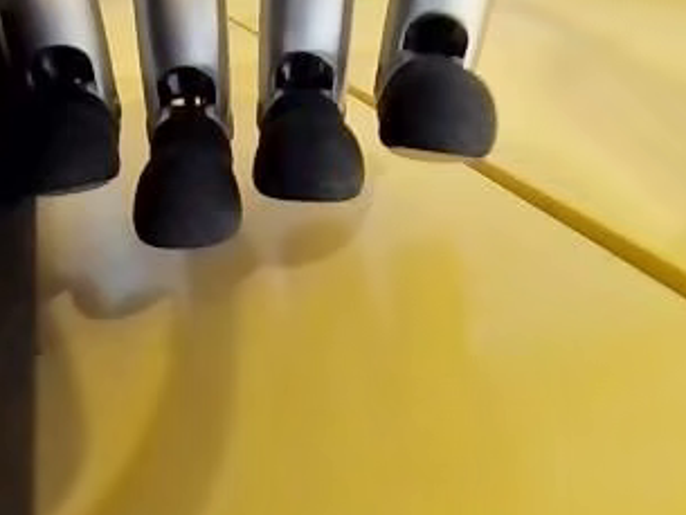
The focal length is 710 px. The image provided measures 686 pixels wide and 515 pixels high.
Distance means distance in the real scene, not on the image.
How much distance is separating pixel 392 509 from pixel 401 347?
32 millimetres

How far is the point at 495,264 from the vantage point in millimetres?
127

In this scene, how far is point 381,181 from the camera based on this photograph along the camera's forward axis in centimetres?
15.5

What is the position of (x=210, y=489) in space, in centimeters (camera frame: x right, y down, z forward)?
(-1.6, 2.8, 8.8)

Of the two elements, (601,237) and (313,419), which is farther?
(601,237)

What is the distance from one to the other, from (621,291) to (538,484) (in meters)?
0.040

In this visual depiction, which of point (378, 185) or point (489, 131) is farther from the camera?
point (378, 185)

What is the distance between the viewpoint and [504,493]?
0.091 m

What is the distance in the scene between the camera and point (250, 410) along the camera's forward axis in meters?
0.098

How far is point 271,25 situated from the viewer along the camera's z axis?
0.103 meters

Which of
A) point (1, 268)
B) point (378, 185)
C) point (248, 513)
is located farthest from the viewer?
point (378, 185)

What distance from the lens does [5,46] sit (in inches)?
3.86

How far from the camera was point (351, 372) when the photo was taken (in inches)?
4.26

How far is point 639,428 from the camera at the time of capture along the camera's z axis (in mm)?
98

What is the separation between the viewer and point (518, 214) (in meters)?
0.138

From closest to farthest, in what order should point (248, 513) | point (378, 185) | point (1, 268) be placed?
1. point (248, 513)
2. point (1, 268)
3. point (378, 185)

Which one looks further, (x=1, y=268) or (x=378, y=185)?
(x=378, y=185)

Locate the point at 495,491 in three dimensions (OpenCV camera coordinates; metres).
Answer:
(0.018, 0.028, 0.091)

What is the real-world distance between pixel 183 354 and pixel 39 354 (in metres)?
0.023

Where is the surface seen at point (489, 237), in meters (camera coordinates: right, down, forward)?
(0.026, -0.004, 0.133)

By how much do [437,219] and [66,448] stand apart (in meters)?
0.079

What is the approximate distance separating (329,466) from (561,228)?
0.067 meters
